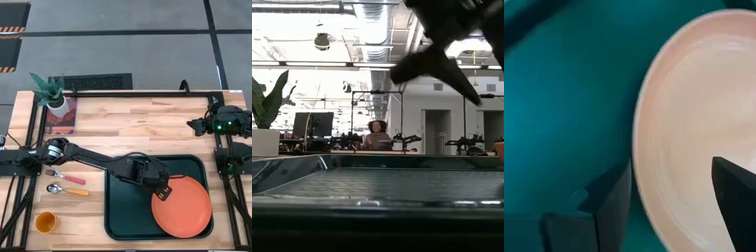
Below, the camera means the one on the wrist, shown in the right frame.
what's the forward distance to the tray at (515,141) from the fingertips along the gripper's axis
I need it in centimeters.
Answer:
about 6 cm
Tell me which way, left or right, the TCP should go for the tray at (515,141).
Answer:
left
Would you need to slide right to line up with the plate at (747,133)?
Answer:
yes
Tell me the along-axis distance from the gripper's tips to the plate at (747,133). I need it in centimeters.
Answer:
about 11 cm
